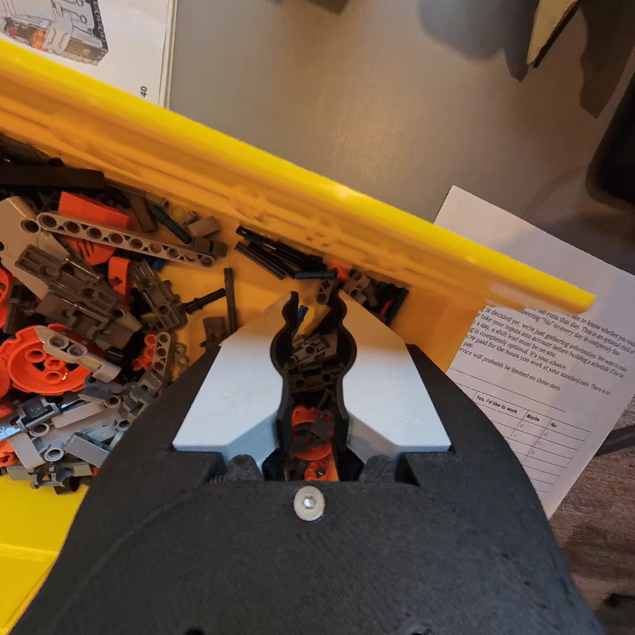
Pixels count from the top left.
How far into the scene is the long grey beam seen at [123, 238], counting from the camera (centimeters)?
12.6 cm

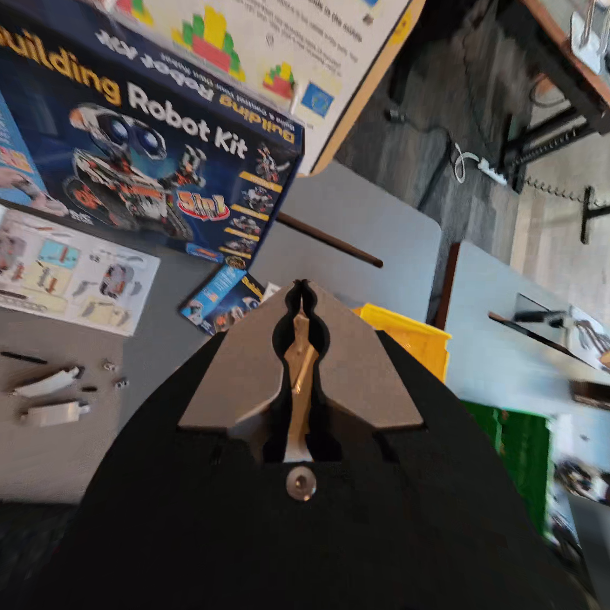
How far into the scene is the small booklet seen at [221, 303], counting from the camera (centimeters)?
43.7 cm

